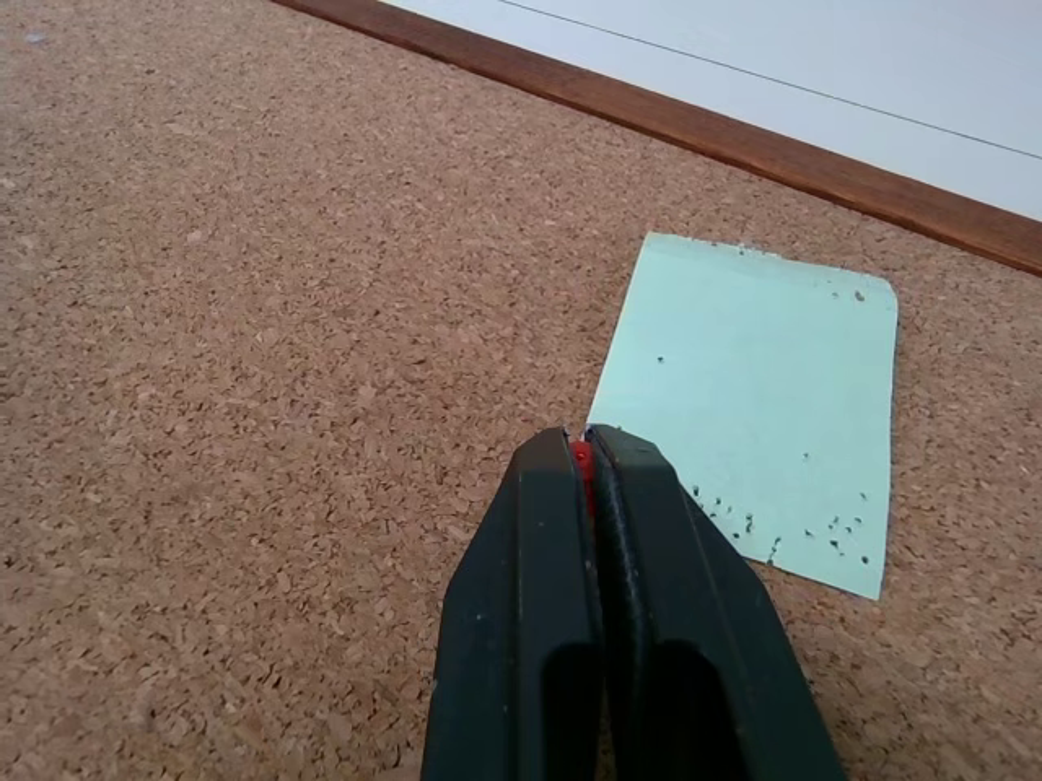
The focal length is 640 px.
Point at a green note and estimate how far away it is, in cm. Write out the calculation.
Pixel: (759, 405)
Opposite edges: (600, 377), (890, 441)
Span in the image = sqrt((890 - 600)**2 + (441 - 377)**2) = 297 px
Real span ~ 5.2 cm
Distance from the camera = focal length * real span / span in the image = 640 * 5.2 / 297 = 11.2 cm
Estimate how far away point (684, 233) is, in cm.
14.6
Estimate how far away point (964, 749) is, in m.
0.084
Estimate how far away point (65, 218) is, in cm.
14.4
